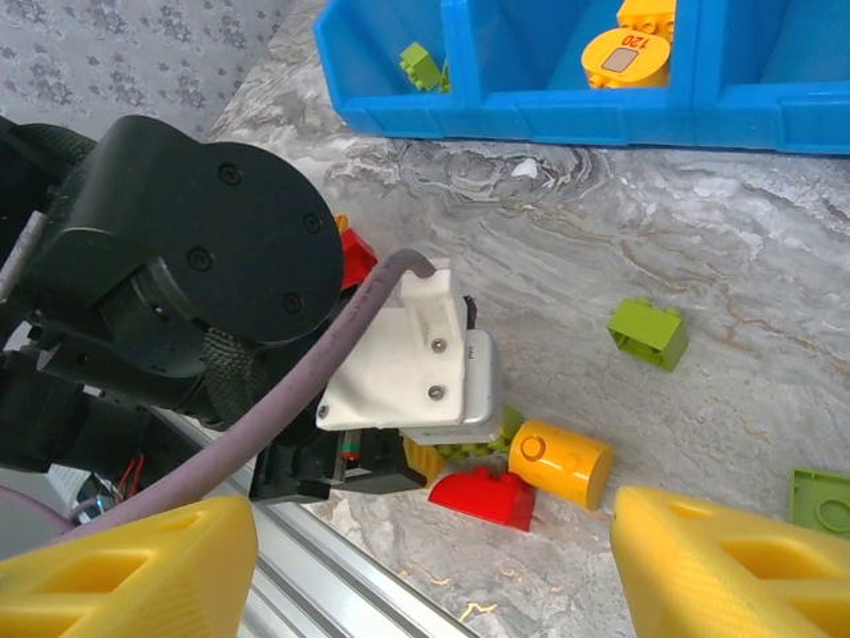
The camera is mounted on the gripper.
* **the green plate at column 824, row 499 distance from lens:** 215mm.
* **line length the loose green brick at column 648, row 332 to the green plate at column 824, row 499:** 98mm.
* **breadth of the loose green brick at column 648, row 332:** 41mm.
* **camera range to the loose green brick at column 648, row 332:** 259mm.
